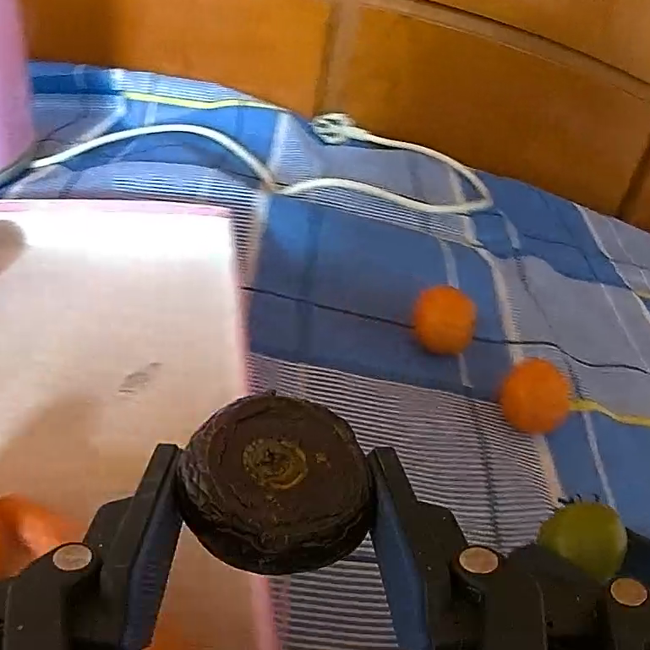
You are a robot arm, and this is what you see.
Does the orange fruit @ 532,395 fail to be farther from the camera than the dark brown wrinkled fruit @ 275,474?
No
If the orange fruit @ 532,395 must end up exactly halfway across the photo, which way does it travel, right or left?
Left
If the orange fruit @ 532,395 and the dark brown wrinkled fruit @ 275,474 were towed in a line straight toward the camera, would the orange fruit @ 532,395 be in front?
No
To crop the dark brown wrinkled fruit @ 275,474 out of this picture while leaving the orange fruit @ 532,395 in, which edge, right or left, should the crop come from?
Left
